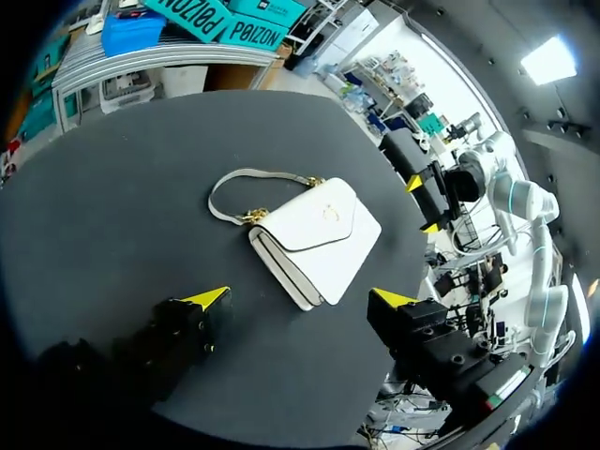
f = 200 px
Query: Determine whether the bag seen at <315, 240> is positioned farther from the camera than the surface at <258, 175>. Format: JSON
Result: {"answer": false}
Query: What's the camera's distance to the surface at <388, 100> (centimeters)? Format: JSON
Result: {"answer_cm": 358}
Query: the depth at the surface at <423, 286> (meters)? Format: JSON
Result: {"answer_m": 1.55}
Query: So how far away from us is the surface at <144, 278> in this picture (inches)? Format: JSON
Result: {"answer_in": 6}
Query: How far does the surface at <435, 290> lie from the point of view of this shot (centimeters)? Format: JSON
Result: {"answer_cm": 155}
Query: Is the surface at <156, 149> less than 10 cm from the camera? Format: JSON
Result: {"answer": false}
